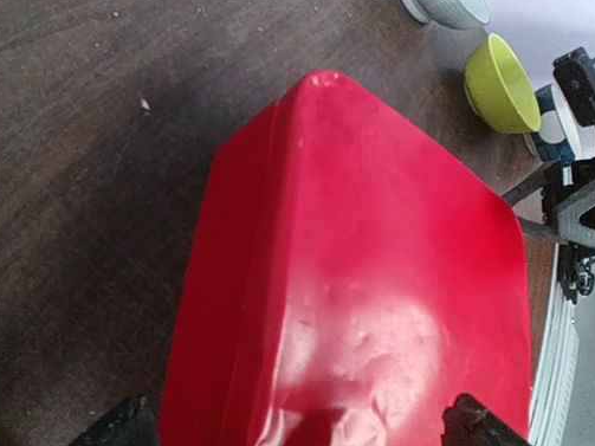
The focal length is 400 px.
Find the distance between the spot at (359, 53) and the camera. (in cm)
The depth is 27.4 centimeters.

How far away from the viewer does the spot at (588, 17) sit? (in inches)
About 17.3 inches from the camera.

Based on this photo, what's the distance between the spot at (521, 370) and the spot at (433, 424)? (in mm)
Approximately 89 millimeters.

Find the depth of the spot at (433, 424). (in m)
It's about 0.125 meters away.

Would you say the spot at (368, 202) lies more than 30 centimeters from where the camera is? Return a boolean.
false

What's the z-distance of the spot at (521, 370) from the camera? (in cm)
Roughly 18.0 centimeters from the viewpoint.

